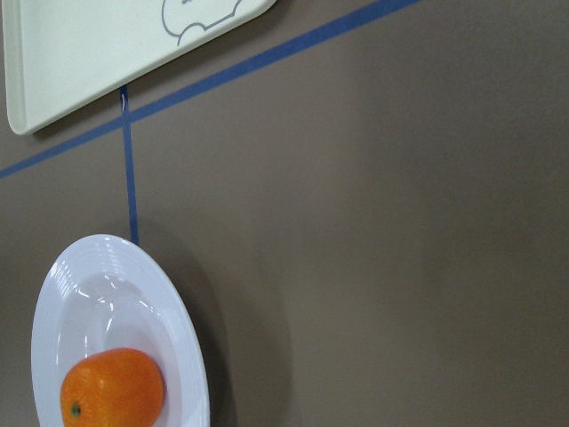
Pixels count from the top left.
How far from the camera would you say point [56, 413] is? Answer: 35.6cm
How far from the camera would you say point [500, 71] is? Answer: 19.5cm
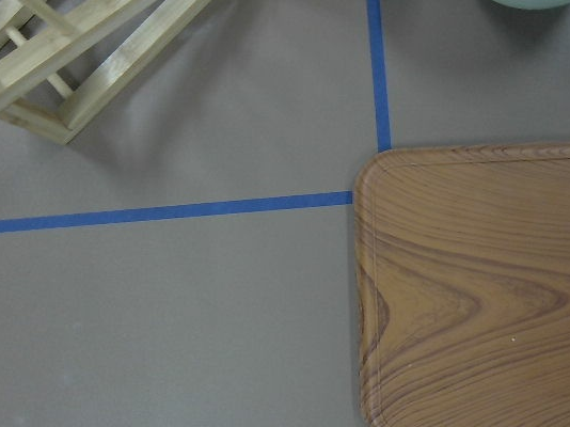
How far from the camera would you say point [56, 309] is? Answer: 39.5cm
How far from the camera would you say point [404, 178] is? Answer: 35.6cm
